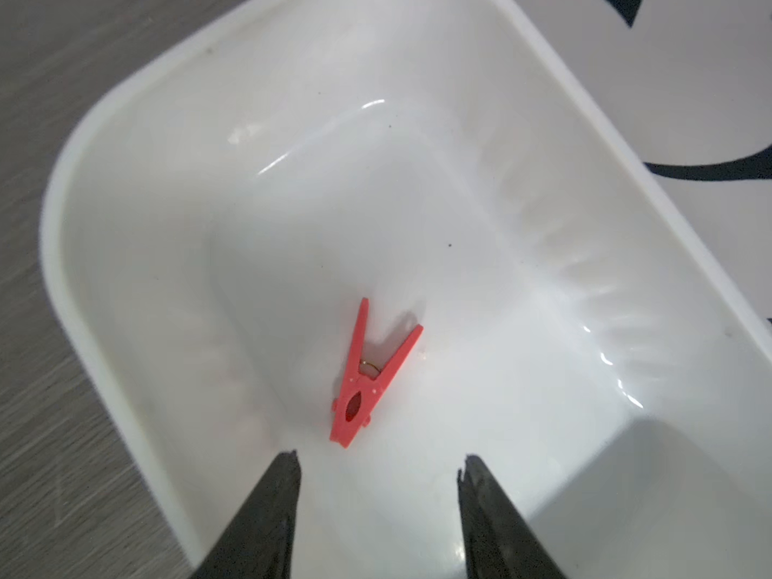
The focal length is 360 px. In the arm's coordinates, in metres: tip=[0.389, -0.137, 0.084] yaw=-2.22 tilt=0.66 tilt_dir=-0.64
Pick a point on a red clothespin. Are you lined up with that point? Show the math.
Red clothespin: at (363, 388)
Where the gripper would land, going straight down: (393, 420)
Error right in the image: about -0.013 m
Error up in the image: about 0.013 m
Image right, in the arm's axes = (cos(yaw), sin(yaw)) = (cos(-2.22), sin(-2.22)) = (-0.605, -0.797)
Image up, in the arm's axes = (-sin(yaw), cos(yaw)) = (0.797, -0.605)
Move = error right * image right + error up * image up = -0.013 * (-0.605, -0.797) + 0.013 * (0.797, -0.605) = (0.018, 0.002) m
Target = tip + move = (0.389, -0.137) + (0.018, 0.002) = (0.407, -0.135) m
Length of the move = sqrt(0.018^2 + 0.002^2) = 0.018 m
Lined up (within 0.02 m)? 0.018 < 0.02, so yes
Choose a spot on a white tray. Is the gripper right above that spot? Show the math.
White tray: at (367, 143)
Where the gripper would land, going straight down: (393, 420)
Error right in the image: about -0.013 m
Error up in the image: about 0.115 m
Image right, in the arm's axes = (cos(yaw), sin(yaw)) = (cos(-2.22), sin(-2.22)) = (-0.605, -0.797)
Image up, in the arm's axes = (-sin(yaw), cos(yaw)) = (0.797, -0.605)
Move = error right * image right + error up * image up = -0.013 * (-0.605, -0.797) + 0.115 * (0.797, -0.605) = (0.100, -0.059) m
Target = tip + move = (0.389, -0.137) + (0.100, -0.059) = (0.489, -0.196) m
Length of the move = sqrt(0.100^2 + (-0.059)^2) = 0.116 m
Lined up (within 0.02 m)? 0.116 >= 0.02, so no
